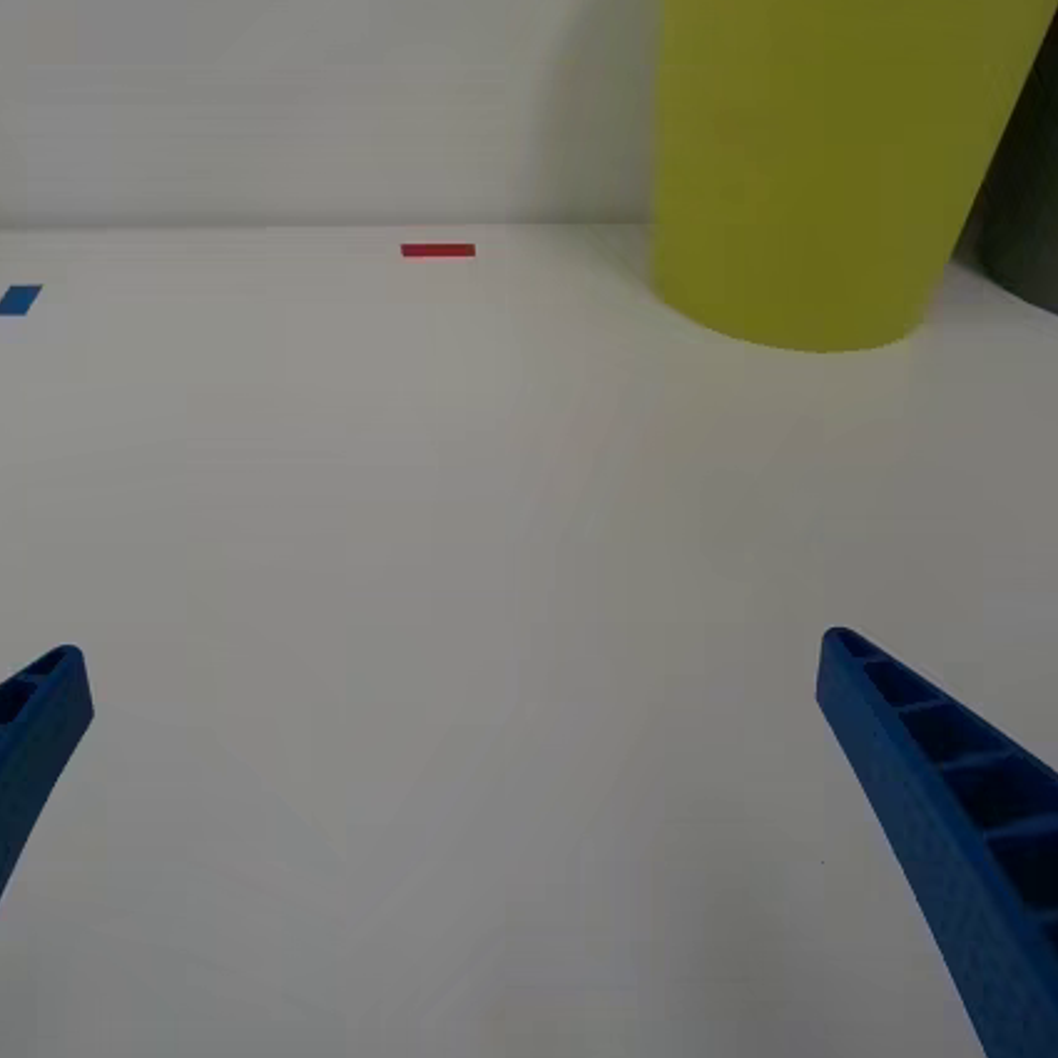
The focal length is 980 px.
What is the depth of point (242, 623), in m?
0.340
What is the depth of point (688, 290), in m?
0.534
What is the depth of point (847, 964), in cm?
24.0
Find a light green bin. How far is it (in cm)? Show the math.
Location: (842, 83)
Endpoints: (656, 95), (1017, 104)
Size in pixels = √((1017 - 656)² + (104 - 95)²) = 361 px
Real size ≈ 17.0 cm
Distance from the camera = focal length × real size / size in pixels = 980 × 17.0 / 361 = 46.1 cm
